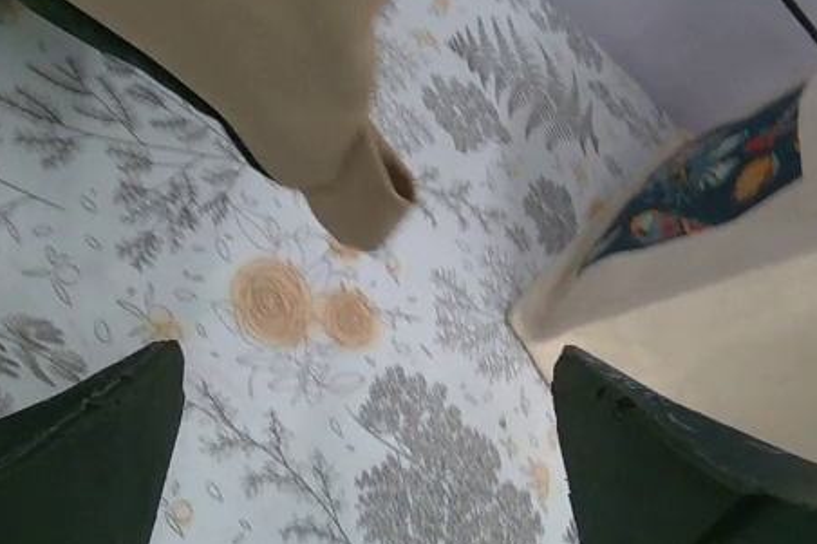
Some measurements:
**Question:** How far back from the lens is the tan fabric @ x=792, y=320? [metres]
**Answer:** 0.339 metres

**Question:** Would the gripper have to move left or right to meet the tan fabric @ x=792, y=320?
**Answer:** Right

